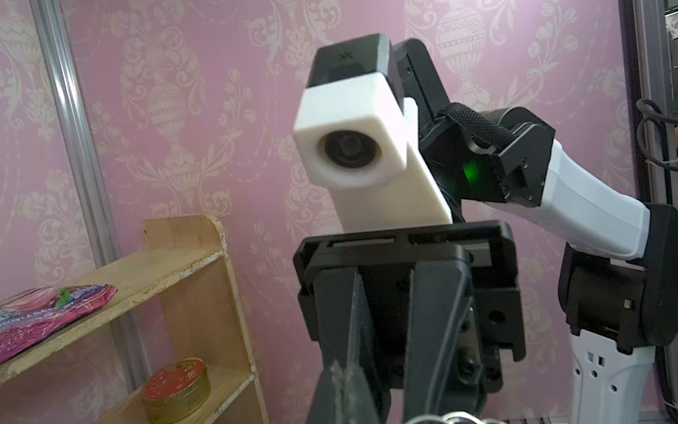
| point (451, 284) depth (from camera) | 15.0 cm |
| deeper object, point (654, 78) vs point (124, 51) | point (124, 51) |
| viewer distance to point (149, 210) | 79.1 cm |
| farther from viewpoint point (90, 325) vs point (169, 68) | point (169, 68) |
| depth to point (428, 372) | 13.3 cm |
